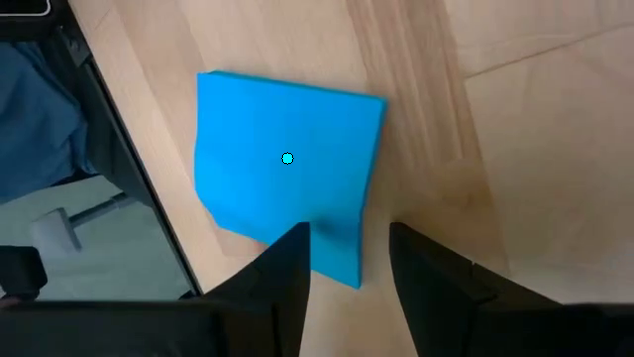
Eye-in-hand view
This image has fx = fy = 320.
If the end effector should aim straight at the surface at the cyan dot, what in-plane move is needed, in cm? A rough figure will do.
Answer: To point right at the surface at the cyan dot, I need to shift 2 cm left and 2 cm up.
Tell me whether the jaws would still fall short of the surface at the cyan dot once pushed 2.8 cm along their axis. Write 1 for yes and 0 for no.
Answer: 0
